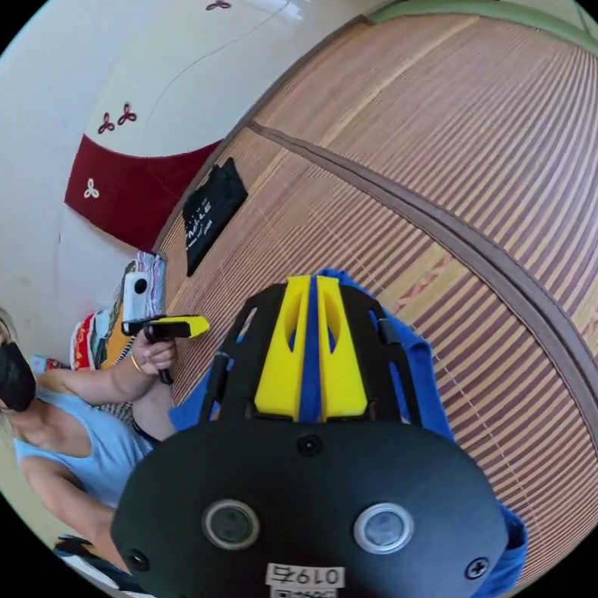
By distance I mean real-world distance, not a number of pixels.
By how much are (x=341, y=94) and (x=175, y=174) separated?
3.536 ft

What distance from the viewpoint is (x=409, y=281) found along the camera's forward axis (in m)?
0.294

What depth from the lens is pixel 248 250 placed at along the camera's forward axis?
2.110 ft

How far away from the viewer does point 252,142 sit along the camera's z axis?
905 mm

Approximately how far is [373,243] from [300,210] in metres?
0.248

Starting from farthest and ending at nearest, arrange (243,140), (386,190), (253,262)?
1. (243,140)
2. (253,262)
3. (386,190)

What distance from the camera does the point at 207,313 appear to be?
2.378ft

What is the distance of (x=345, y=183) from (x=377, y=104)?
0.295m

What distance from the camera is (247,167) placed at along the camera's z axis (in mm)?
856

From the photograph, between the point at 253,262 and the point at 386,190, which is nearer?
the point at 386,190

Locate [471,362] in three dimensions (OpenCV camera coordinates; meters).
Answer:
(0.216, 0.086, 0.211)

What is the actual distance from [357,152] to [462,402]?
54.3 centimetres

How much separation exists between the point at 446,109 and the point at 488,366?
508 millimetres

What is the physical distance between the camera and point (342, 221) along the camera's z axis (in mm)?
415

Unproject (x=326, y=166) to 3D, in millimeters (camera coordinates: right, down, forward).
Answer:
(71, -351, 495)

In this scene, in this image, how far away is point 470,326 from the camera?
0.222 meters

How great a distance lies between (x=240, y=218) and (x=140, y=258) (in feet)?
3.258

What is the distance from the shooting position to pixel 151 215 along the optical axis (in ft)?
3.868

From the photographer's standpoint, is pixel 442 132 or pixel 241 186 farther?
pixel 241 186

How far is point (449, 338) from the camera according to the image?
23.8 centimetres

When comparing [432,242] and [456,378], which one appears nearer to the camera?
[456,378]

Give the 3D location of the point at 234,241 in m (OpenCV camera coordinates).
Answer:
(-0.231, -0.201, 0.725)

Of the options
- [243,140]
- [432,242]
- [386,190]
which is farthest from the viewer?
[243,140]
